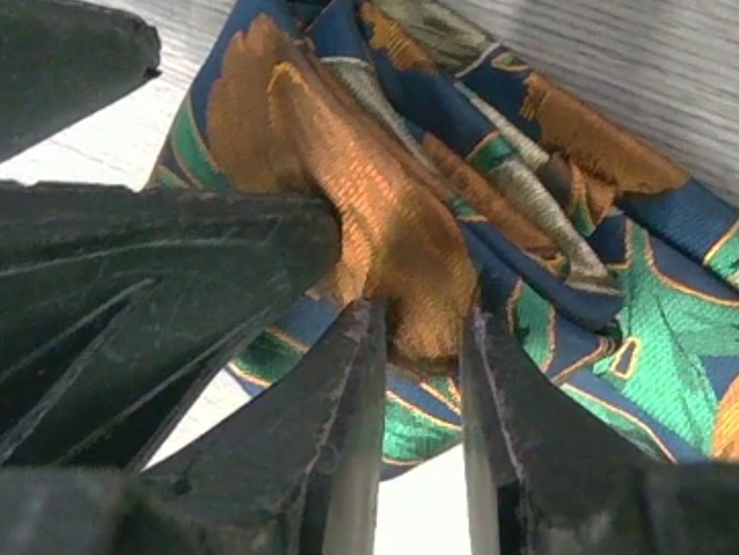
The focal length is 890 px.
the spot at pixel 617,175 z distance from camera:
6in
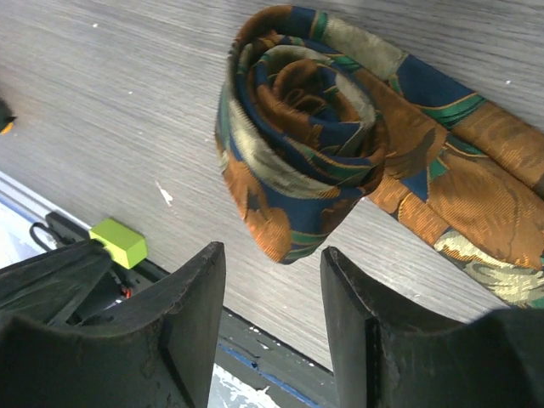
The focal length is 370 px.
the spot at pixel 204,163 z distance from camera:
10in
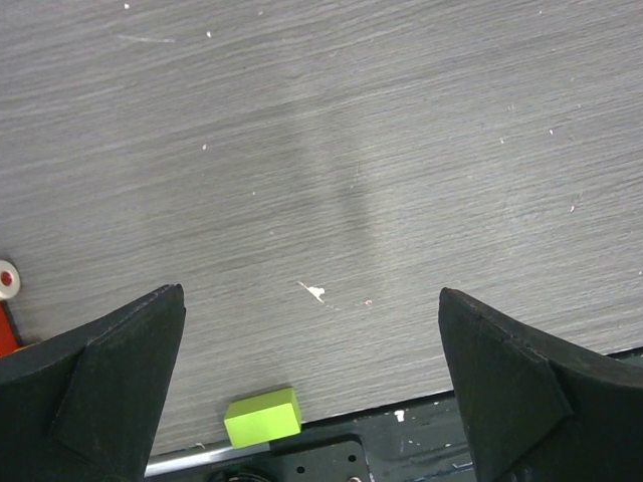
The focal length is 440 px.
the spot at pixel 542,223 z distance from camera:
12in
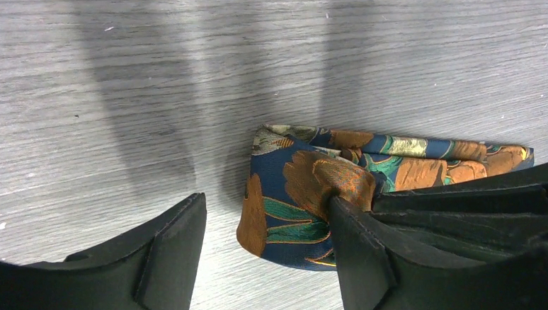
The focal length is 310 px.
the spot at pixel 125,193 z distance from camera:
6in
